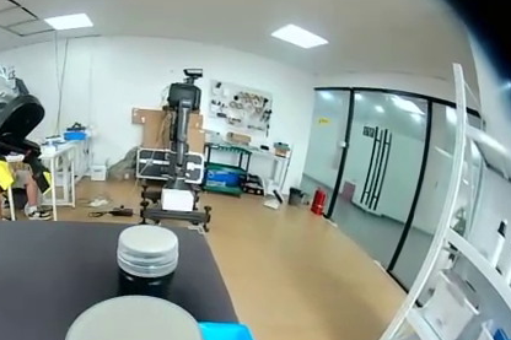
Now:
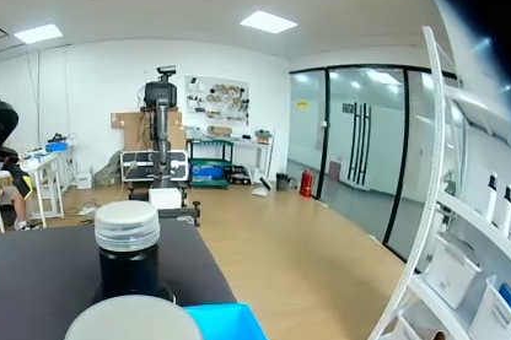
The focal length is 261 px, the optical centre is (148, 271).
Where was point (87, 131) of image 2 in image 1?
[107, 124]
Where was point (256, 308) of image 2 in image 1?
[254, 326]
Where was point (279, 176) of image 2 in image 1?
[293, 190]
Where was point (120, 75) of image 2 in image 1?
[147, 72]
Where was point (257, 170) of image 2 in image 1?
[271, 181]
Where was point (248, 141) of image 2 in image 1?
[266, 152]
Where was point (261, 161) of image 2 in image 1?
[276, 173]
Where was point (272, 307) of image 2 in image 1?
[270, 321]
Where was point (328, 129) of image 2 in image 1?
[347, 150]
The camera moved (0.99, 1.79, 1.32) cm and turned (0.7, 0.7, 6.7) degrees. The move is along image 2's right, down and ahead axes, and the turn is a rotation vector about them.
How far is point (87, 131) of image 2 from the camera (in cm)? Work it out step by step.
Same point in image 1: (107, 124)
Lens distortion: too large to triangulate
Depth by eye ≈ 363.5 cm
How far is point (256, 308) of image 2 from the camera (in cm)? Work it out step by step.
Same point in image 1: (254, 326)
Lens distortion: too large to triangulate
Depth by eye ≈ 149.1 cm
